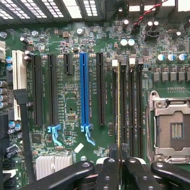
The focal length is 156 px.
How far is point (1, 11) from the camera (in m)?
0.171
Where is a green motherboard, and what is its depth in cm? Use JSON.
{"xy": [71, 107], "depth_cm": 20.2}
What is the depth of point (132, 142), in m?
0.199
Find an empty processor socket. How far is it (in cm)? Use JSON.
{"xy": [177, 130], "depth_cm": 19.9}
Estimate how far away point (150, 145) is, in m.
0.194
